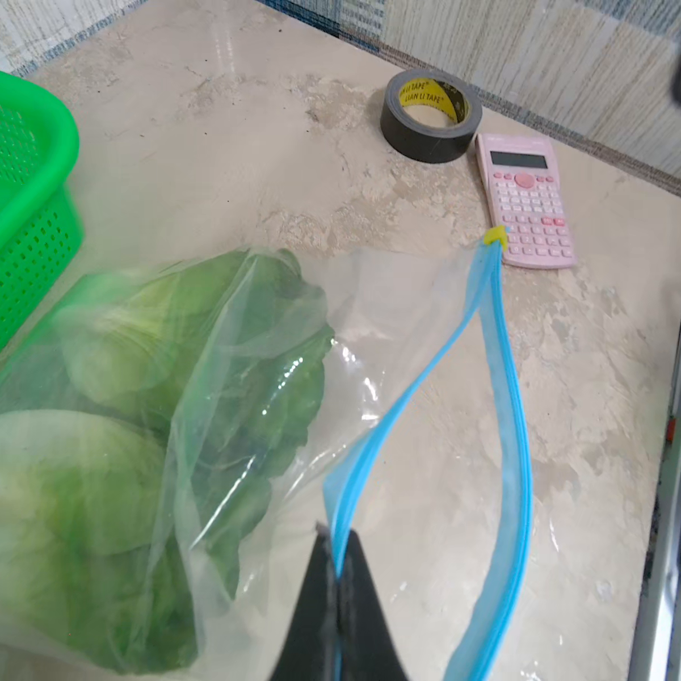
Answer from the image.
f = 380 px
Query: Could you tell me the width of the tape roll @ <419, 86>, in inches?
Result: roughly 4.0 in
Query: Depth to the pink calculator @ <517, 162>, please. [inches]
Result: I'd estimate 16.1 in.
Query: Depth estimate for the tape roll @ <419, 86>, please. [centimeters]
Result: Around 43.4 cm.
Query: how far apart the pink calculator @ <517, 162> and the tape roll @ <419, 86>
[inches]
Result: The distance is about 5.4 in.
